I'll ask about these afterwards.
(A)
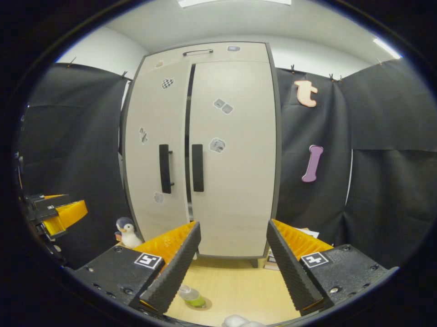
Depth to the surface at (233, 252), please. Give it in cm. The surface at (233, 252) lies at roughly 42.9 centimeters from the camera.
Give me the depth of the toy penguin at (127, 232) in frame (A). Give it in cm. Seen from the camera, the toy penguin at (127, 232) in frame (A) lies at a depth of 55.0 centimeters.
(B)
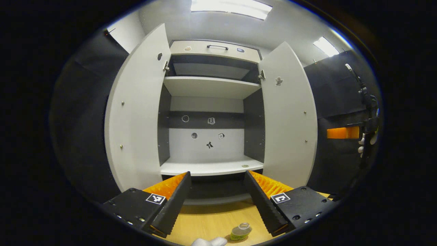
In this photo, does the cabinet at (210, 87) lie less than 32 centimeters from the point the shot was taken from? No.
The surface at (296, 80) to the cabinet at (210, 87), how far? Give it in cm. The estimated distance from the cabinet at (210, 87) to the surface at (296, 80) is 40.3 centimeters.
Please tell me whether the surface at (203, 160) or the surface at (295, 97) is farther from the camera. Seen from the camera, of the surface at (203, 160) and the surface at (295, 97) the further one is the surface at (203, 160).
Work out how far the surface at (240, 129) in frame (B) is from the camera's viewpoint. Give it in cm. The camera depth at the surface at (240, 129) in frame (B) is 71.1 centimeters.
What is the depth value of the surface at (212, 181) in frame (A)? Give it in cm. From where the picture was taken, the surface at (212, 181) in frame (A) is about 39.8 centimeters away.
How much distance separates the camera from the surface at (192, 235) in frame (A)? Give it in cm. The surface at (192, 235) in frame (A) has a depth from the camera of 11.9 centimeters.
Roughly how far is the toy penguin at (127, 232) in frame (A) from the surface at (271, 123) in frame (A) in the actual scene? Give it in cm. The actual distance between the toy penguin at (127, 232) in frame (A) and the surface at (271, 123) in frame (A) is close to 82.1 centimeters.
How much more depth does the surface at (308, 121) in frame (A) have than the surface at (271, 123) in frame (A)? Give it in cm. The surface at (308, 121) in frame (A) sits deeper in the scene than the surface at (271, 123) in frame (A), by 46.0 centimeters.
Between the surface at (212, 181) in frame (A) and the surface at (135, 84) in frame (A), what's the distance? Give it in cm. The surface at (212, 181) in frame (A) and the surface at (135, 84) in frame (A) sit about 51.0 centimeters from each other.
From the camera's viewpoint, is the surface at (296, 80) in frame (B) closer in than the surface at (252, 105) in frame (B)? Yes.
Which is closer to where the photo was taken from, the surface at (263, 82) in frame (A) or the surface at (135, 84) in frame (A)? Weighing the surface at (263, 82) in frame (A) against the surface at (135, 84) in frame (A) for camera distance, the nearer is the surface at (263, 82) in frame (A).
